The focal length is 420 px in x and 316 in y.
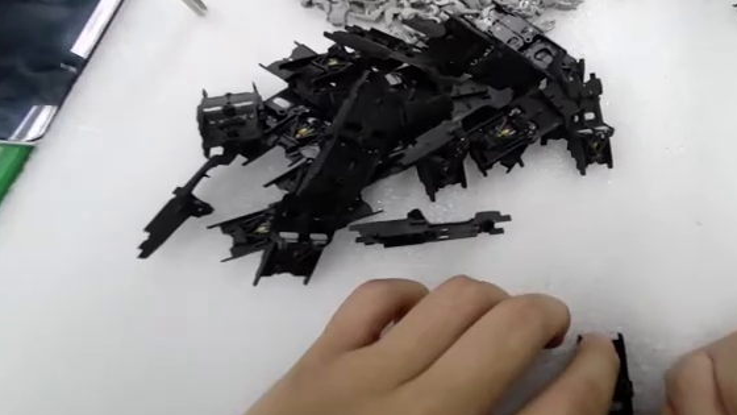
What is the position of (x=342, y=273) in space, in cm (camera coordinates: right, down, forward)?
(-0.8, 3.3, 19.0)

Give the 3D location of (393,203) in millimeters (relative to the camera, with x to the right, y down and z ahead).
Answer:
(11, -3, 190)

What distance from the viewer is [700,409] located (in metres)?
0.130

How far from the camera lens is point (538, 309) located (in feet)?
0.433

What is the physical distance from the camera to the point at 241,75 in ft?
0.665

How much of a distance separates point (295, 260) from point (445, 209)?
63 millimetres

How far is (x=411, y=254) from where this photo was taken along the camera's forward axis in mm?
186

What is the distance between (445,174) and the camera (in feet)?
0.576

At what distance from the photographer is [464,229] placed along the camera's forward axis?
0.557 feet

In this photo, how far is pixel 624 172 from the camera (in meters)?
0.178

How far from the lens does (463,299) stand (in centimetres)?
14.2

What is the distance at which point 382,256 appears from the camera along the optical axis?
0.188 meters

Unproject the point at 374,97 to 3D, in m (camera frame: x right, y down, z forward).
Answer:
(0.001, -0.052, 0.151)
